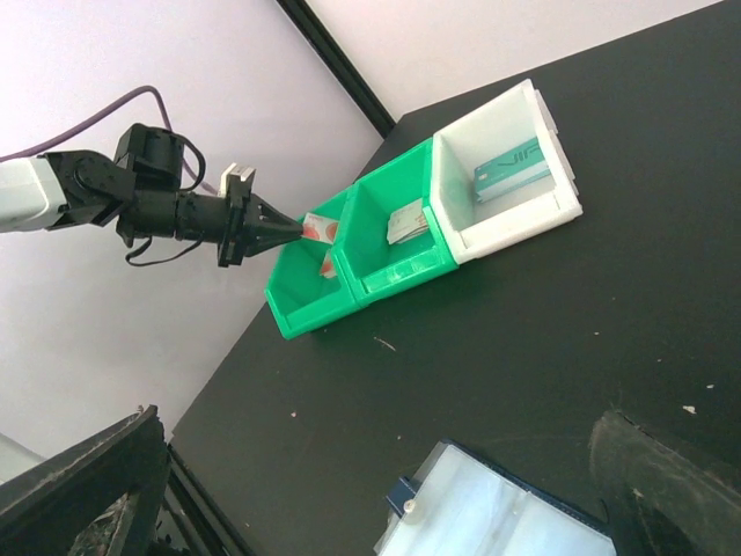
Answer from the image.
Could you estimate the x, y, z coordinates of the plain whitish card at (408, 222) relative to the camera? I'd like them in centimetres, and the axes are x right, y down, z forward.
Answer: 5.4, -7.1, 57.3
